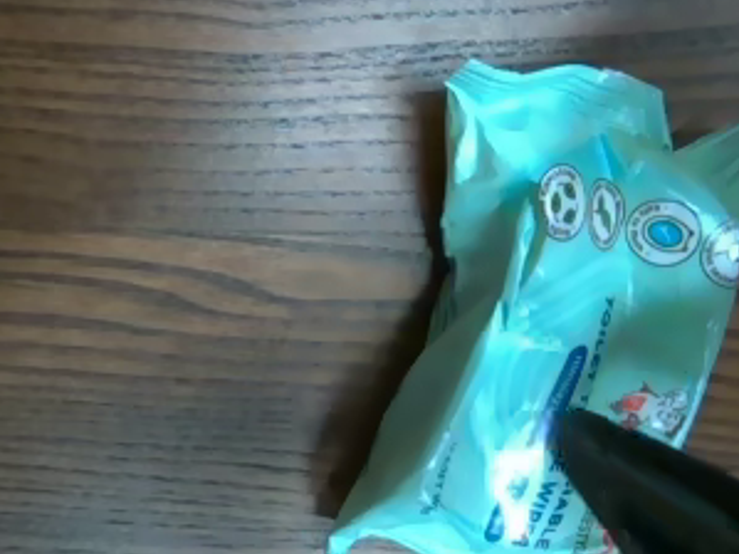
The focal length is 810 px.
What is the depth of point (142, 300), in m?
0.189
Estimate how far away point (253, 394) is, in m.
0.199
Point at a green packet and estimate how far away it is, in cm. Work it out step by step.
Position in the image: (606, 226)
Opposite edges: (436, 313), (704, 383)
Apparent size = sqrt((704 - 436)^2 + (383 - 313)^2) = 277 px
Actual size: about 6.0 cm
Distance from the camera = focal length * actual size / apparent size = 810 * 6.0 / 277 = 17.5 cm
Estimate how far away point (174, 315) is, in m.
0.191
